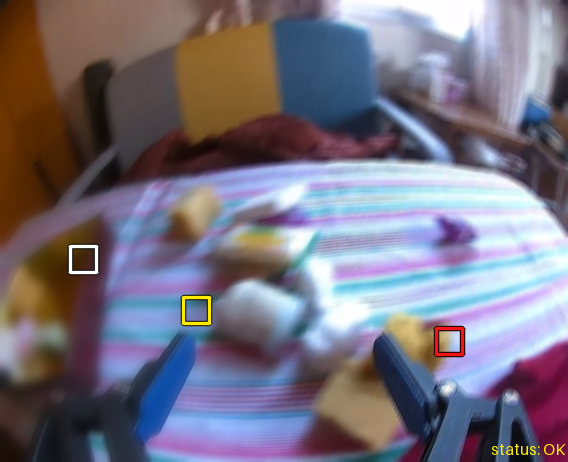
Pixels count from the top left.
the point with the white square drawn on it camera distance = 34.2 cm
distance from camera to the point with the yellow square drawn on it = 25.6 cm
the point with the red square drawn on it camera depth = 15.8 cm
